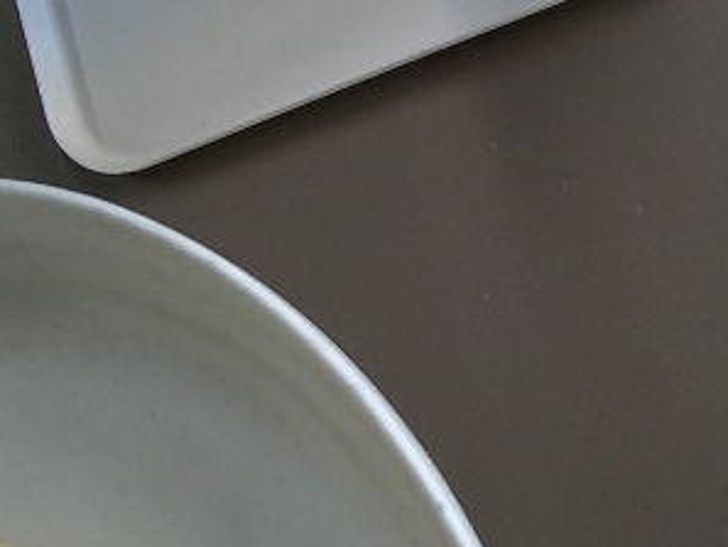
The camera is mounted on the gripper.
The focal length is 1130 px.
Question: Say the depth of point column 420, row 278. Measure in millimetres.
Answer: 422 millimetres

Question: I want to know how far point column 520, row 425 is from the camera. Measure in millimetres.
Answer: 405 millimetres

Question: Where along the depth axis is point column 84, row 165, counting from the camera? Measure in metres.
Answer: 0.47 metres

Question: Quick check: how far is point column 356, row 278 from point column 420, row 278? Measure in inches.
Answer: 1 inch

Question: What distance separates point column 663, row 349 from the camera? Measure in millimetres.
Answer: 387 millimetres

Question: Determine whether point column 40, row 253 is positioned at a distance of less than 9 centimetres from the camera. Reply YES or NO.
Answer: NO

